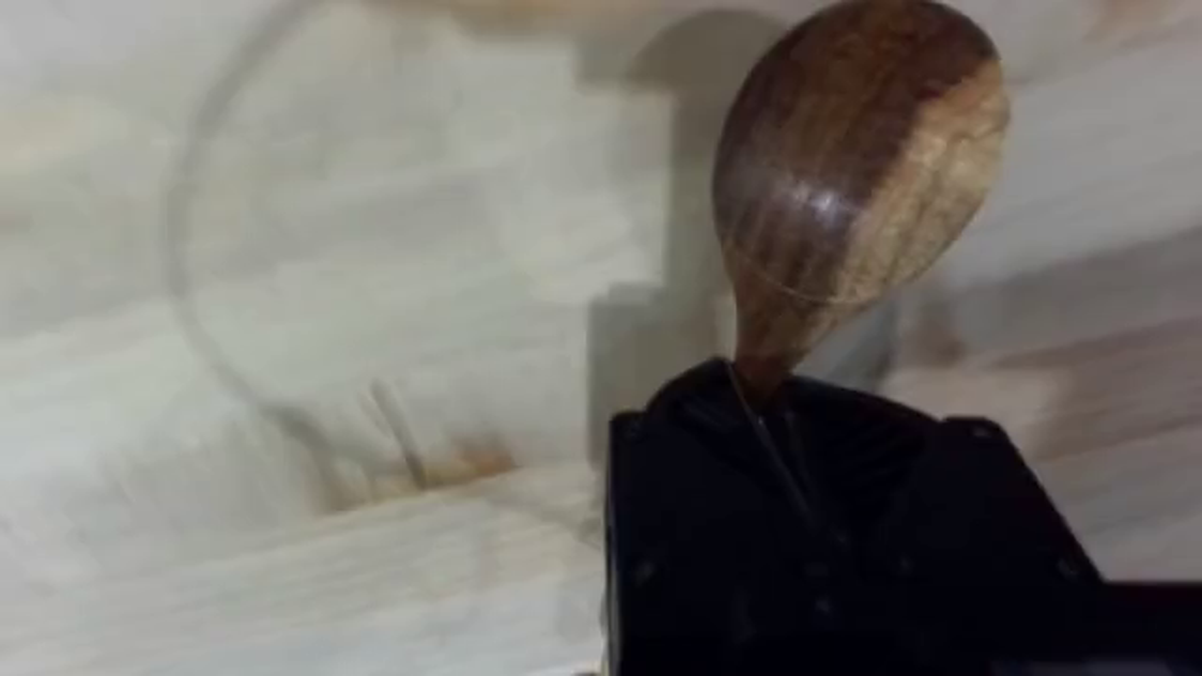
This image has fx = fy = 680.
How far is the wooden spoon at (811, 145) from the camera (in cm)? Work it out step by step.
Physical size ≈ 6.5 cm
Endpoints: (751, 70), (916, 277)
Apparent size = √((916 - 751)² + (277 - 70)²) = 265 px
Depth = focal length · physical size / apparent size = 680 · 6.5 / 265 = 16.7 cm
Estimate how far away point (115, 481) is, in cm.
25.0
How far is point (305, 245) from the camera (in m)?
0.227
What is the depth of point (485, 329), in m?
0.237
